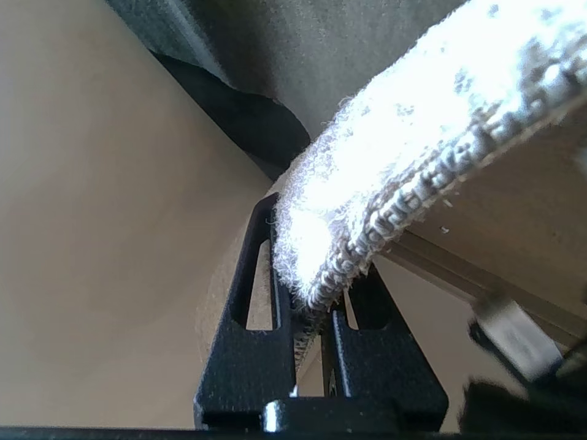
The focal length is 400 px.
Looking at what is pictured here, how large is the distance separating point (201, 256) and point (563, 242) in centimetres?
41.4

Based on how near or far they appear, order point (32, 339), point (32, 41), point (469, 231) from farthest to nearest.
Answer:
point (469, 231), point (32, 339), point (32, 41)

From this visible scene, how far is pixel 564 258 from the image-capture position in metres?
0.504

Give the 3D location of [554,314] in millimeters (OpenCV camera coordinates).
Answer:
(406, 148, 635)

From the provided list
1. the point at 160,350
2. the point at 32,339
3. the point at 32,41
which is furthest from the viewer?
the point at 160,350

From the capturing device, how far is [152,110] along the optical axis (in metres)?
0.289

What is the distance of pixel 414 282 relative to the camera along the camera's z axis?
0.810m

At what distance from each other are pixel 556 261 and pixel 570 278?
0.048 m

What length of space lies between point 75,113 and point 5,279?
0.128 m

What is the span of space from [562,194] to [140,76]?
0.398m

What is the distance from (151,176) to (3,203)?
106 mm

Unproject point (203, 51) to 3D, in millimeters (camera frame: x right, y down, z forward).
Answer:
(-138, -261, 600)

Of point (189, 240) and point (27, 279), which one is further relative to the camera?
point (189, 240)

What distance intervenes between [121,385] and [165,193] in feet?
0.709

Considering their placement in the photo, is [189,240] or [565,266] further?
[565,266]

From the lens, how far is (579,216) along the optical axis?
1.361 ft

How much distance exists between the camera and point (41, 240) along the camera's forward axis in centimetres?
27.0

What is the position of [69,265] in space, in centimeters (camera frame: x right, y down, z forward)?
(-17.4, 3.5, 29.4)

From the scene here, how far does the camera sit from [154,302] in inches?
15.03

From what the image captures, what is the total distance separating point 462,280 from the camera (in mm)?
728

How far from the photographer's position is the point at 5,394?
0.988 ft

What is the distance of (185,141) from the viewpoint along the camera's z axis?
325 mm

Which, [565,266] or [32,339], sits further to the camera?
[565,266]
